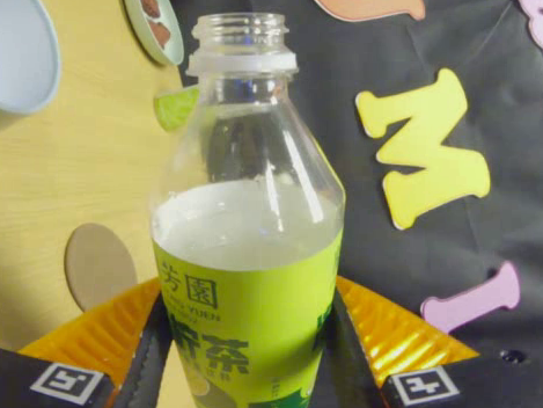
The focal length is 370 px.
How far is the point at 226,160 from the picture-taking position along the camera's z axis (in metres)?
0.101

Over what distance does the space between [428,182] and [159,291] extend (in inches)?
30.09

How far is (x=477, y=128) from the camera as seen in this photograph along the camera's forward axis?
2.540 ft

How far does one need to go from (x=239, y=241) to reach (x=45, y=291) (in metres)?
0.237

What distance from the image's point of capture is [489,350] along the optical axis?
795 mm

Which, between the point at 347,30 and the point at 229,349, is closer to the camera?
the point at 229,349

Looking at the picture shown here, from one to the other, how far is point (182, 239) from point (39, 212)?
23.7 cm

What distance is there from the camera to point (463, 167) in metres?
0.785

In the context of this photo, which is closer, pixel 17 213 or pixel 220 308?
pixel 220 308

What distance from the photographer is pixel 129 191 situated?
440 mm

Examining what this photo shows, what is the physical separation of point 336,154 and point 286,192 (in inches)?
27.68

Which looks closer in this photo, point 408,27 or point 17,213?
point 17,213

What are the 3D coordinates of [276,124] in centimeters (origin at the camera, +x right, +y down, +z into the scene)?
(0.1, -2.6, 10.3)

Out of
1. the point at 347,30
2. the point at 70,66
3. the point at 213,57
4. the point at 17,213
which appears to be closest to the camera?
the point at 213,57

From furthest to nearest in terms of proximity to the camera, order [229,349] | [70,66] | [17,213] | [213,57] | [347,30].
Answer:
[347,30] > [70,66] > [17,213] > [229,349] > [213,57]

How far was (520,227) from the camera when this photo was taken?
78.8 cm

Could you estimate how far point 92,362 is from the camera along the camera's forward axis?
89 millimetres

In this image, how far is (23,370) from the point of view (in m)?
0.069

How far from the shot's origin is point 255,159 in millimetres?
101

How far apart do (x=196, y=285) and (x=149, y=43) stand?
611 mm

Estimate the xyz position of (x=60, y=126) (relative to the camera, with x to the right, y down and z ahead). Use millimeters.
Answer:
(-215, -81, 330)

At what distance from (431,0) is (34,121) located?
904mm

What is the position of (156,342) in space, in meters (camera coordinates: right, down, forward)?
(-0.037, 0.056, 0.114)
